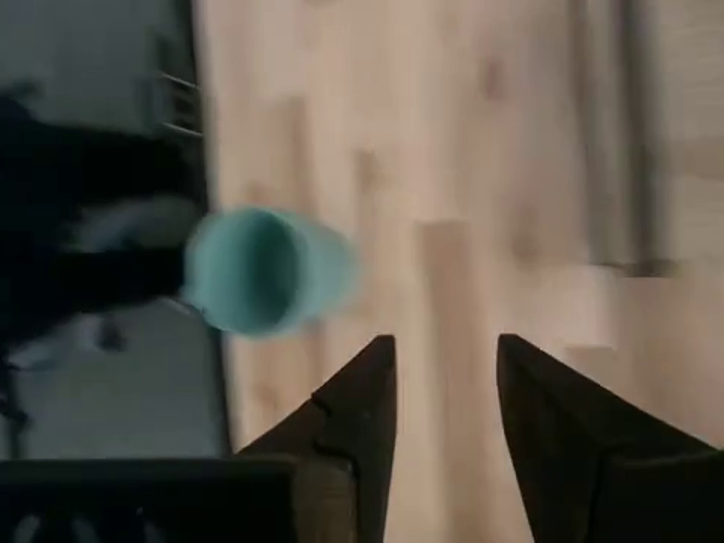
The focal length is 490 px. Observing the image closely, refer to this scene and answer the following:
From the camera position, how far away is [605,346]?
0.335 meters

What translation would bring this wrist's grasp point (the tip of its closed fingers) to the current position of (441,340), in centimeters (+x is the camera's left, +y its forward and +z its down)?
(-4.2, 27.1, 3.4)

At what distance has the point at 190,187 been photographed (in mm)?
465

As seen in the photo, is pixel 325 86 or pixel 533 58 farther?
pixel 325 86

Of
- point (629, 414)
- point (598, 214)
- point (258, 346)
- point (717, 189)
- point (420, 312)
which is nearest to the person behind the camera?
point (629, 414)

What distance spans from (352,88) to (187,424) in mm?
1394

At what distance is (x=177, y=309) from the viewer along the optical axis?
1530 mm

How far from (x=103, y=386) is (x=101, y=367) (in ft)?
0.211

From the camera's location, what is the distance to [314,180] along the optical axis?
0.415 metres

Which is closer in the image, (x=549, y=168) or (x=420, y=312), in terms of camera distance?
(x=549, y=168)

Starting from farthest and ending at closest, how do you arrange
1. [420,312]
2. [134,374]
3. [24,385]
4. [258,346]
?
[24,385] → [134,374] → [258,346] → [420,312]

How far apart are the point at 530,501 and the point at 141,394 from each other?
5.634 ft

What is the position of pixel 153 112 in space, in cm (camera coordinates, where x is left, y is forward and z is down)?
(16.5, 40.4, -12.7)

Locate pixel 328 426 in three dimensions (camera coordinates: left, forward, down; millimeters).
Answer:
(4, 65, 20)

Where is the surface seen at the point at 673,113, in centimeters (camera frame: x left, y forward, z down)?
(-18.6, 27.6, -9.5)

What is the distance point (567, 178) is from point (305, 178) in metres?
0.210

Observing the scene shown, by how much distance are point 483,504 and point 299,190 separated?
29.3 cm

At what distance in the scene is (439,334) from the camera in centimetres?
37.9

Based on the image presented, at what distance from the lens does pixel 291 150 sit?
0.421m

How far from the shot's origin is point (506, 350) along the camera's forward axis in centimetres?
9.9

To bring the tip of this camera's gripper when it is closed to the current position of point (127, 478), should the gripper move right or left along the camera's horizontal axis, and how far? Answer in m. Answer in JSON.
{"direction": "left", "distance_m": 0.037}

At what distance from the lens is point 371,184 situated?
39.6 cm

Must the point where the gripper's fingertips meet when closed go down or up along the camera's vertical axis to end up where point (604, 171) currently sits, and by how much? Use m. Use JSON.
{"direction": "up", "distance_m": 0.082}

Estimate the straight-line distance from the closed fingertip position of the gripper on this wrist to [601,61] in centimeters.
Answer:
26.9

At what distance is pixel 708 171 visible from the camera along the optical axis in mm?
271

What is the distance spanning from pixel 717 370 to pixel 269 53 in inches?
16.67

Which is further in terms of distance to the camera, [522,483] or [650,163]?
[650,163]
